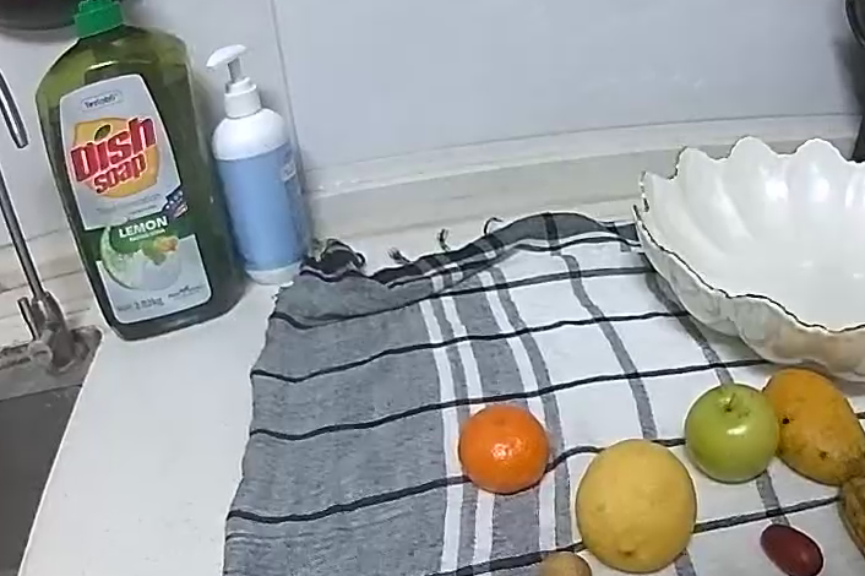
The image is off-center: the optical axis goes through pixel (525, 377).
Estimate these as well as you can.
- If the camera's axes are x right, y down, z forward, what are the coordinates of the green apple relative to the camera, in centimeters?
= [10.2, 1.9, 35.7]
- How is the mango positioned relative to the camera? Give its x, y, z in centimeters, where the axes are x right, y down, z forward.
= [15.1, 1.8, 36.4]
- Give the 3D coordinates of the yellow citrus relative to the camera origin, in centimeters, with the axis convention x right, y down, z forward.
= [4.7, 4.8, 31.1]
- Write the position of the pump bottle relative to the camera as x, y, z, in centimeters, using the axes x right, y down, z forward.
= [-19.5, -14.8, 51.5]
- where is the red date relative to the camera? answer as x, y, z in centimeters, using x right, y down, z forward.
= [12.2, 7.3, 32.4]
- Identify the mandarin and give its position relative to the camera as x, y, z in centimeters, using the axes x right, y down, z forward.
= [-0.9, 2.8, 36.5]
